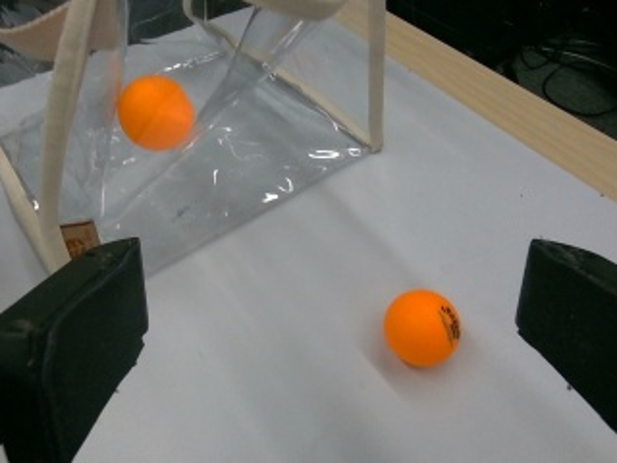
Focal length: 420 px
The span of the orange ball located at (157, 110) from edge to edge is 0.038 m.
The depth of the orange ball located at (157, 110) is 0.214 m.
